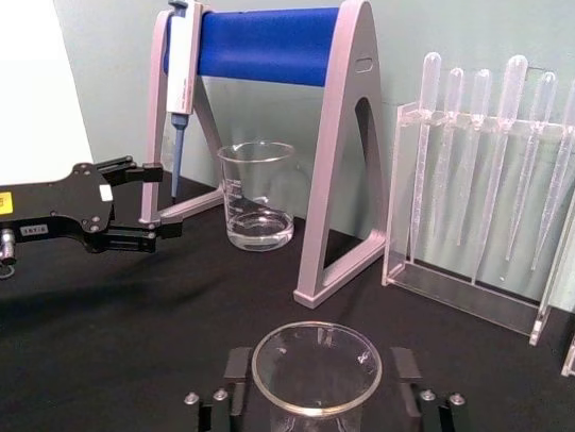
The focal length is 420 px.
[request] Q: distance between the spot at pixel (141, 139) and the pipette at (182, 48), in cm?
[reply] 41.6 cm
[request] Find the depth of the pipette at (182, 48). Report lengths in cm.
[reply] 47.1 cm
[request] In terms of distance to the camera, which is greater: the spot at pixel (88, 389) or the spot at pixel (141, 139)?
[reply] the spot at pixel (141, 139)
[request] How far into the scene is the spot at pixel (83, 214), counting from the camera, in cm?
[reply] 33.1 cm
[request] how far apart the spot at pixel (255, 215) and the spot at pixel (31, 140)
Report lengths in cm.
[reply] 69.9 cm
[request] The spot at pixel (31, 140) farther than the spot at pixel (78, 366) by, in cm?
[reply] 59.0 cm
[request] Kindly provide the distance between the spot at pixel (544, 111) and the spot at pixel (88, 389). Report lengths in cm.
[reply] 41.1 cm
[request] what depth is the spot at pixel (544, 111) at
Report lengths in cm.
[reply] 31.5 cm
